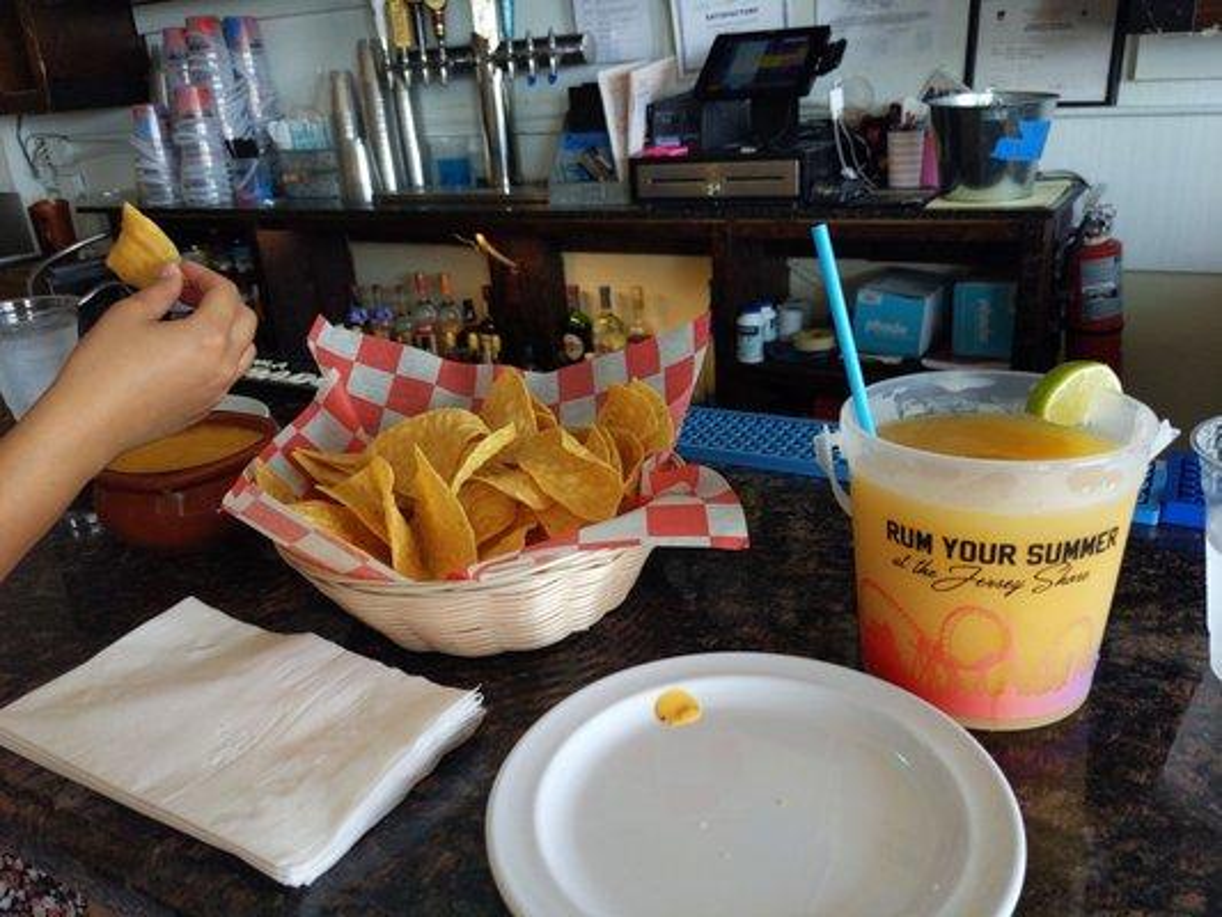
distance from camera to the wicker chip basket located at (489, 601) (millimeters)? 684 millimeters
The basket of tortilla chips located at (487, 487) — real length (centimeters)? 24.5 centimeters
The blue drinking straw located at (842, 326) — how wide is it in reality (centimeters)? 0.7 centimeters
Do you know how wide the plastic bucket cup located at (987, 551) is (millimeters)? 152 millimeters
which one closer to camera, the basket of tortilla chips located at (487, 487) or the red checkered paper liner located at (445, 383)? The basket of tortilla chips
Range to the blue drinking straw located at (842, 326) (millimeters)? 647 millimeters
